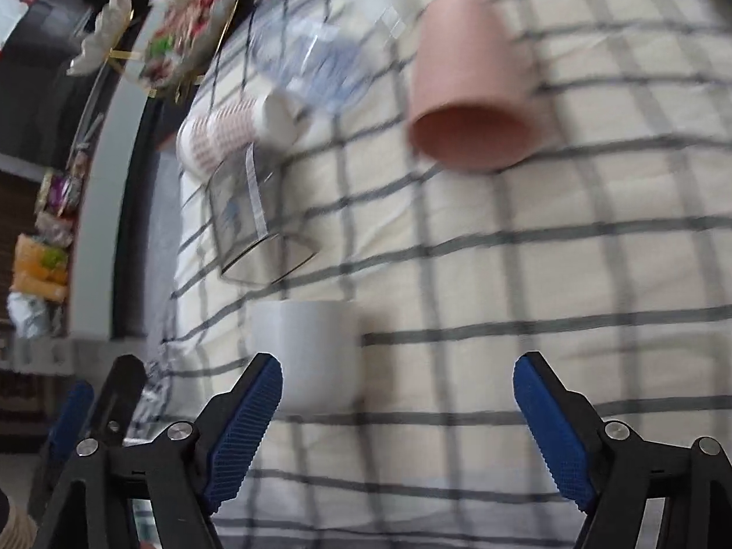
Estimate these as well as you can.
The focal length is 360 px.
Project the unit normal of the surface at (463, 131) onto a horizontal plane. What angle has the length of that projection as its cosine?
~49°
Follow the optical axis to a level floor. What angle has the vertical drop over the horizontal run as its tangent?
~59°
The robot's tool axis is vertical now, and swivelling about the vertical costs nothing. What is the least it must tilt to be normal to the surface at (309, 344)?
~41°
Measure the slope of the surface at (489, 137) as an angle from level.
~41°
